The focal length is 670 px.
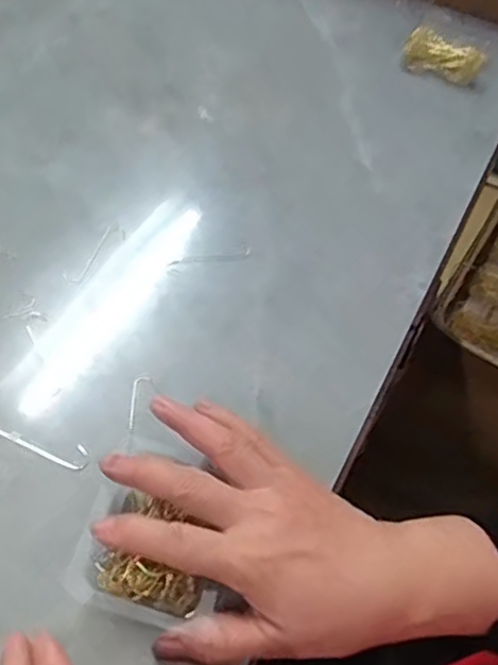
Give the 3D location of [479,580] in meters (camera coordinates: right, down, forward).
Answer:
(0.111, 0.120, 0.332)

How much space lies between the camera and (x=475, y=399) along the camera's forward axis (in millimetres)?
612

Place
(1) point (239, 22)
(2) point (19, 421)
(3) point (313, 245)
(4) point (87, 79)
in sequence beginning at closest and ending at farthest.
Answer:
(2) point (19, 421) → (3) point (313, 245) → (4) point (87, 79) → (1) point (239, 22)

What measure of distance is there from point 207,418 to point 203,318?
102mm

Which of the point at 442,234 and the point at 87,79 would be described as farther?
the point at 87,79

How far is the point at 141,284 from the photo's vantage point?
456mm

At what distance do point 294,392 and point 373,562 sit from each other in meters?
0.136

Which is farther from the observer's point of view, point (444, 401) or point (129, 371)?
point (444, 401)

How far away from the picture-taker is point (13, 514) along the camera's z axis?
0.359m

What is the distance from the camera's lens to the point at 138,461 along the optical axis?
0.343m

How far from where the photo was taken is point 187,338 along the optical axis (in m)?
0.440

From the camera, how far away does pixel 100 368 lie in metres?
0.418

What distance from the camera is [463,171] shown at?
58.2cm

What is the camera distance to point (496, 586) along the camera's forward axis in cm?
33.3

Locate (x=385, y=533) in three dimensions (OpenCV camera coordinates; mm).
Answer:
(68, 101, 342)

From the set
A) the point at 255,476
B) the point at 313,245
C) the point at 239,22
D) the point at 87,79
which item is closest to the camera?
the point at 255,476

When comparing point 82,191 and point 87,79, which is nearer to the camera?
point 82,191

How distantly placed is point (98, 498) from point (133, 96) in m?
0.371

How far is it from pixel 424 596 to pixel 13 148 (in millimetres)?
432

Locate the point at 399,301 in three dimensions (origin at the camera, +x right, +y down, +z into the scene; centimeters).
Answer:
(10.8, -2.3, 49.4)

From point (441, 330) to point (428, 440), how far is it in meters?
0.153

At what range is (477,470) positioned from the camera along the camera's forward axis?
67.8 cm

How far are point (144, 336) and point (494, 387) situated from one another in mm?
312
